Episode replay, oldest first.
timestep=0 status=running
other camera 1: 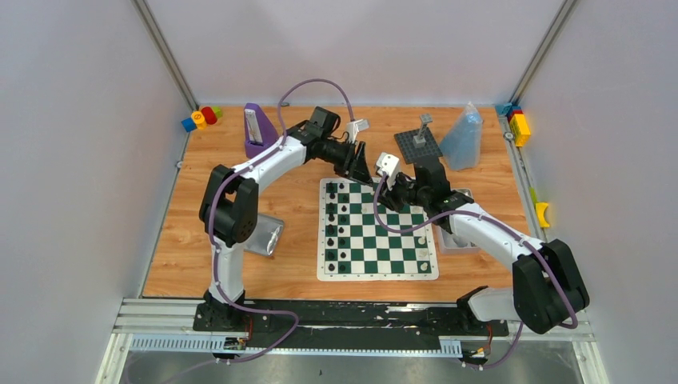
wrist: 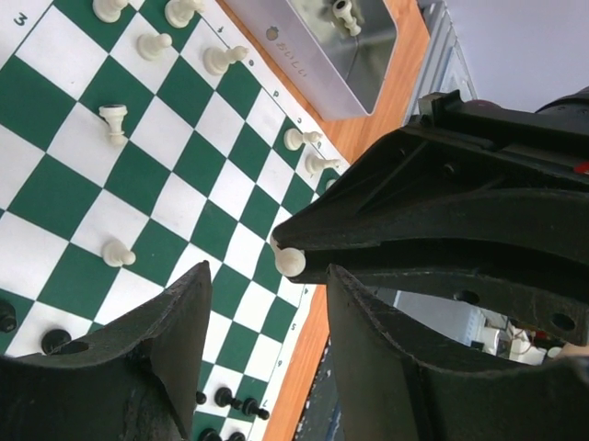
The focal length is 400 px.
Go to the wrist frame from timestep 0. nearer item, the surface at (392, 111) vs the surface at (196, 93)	the surface at (196, 93)
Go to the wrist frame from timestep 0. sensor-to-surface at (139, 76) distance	25.3 cm
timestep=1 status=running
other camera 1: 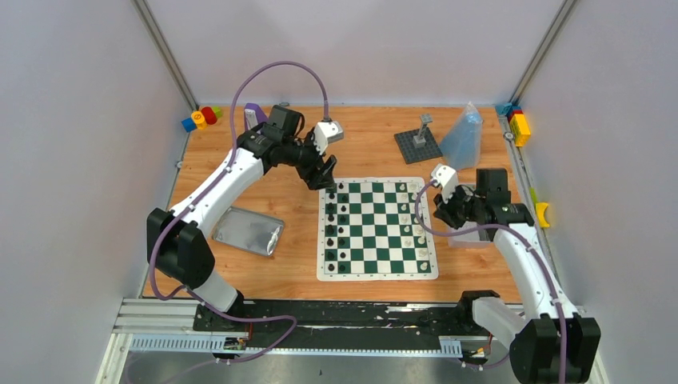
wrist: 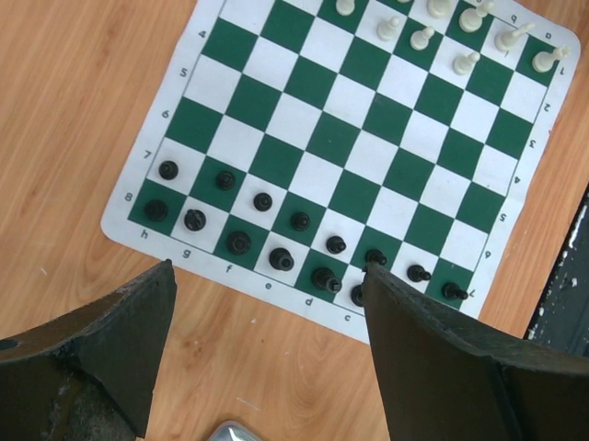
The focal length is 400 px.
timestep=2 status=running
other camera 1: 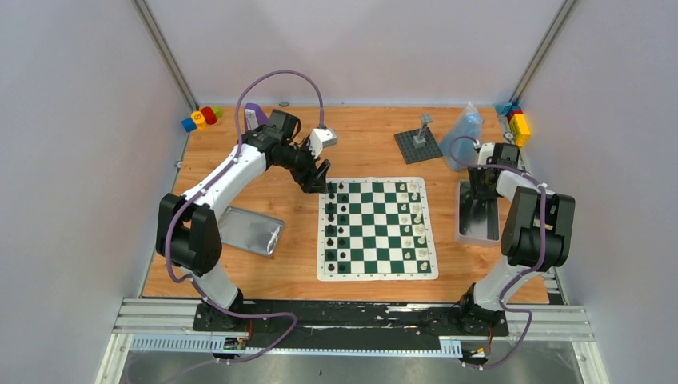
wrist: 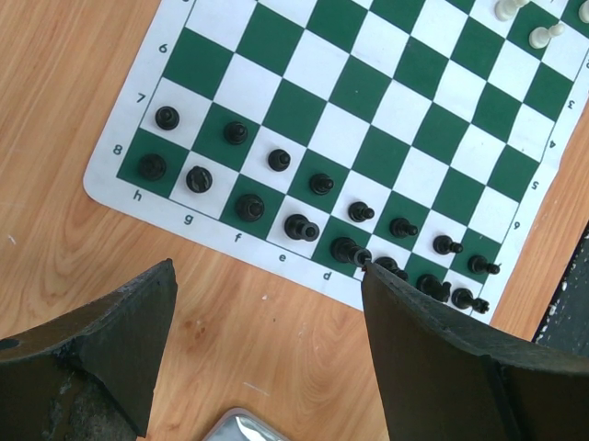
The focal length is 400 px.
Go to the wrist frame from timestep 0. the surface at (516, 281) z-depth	15.0 cm
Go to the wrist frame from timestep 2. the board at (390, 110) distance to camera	30.5 cm
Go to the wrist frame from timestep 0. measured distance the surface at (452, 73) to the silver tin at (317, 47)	44.3 cm
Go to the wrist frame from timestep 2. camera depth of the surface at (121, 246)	26.6 cm
